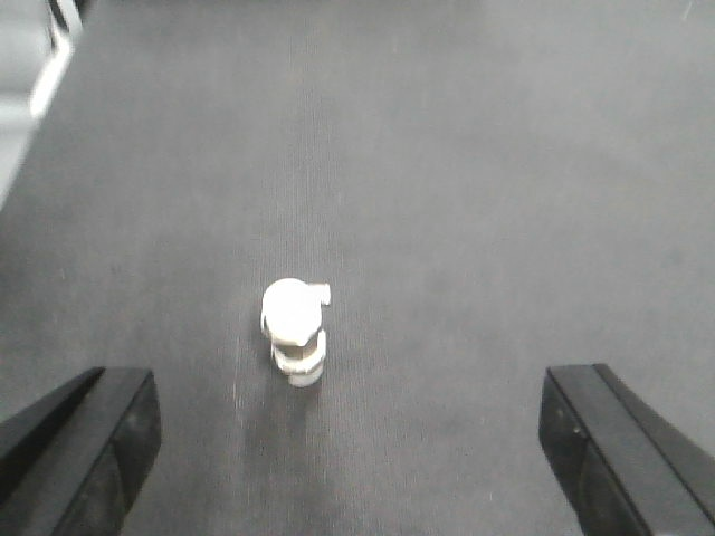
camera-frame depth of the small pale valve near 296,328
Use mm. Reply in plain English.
Roughly 353 mm from the viewpoint.

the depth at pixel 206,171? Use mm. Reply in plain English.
That's 575 mm.

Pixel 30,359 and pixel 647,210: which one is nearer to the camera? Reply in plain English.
Closer: pixel 30,359

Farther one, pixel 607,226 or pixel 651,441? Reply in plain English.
Pixel 607,226 is the more distant one.

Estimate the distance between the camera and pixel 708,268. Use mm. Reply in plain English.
The depth is 479 mm.

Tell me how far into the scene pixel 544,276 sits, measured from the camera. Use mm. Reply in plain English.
481 mm from the camera.

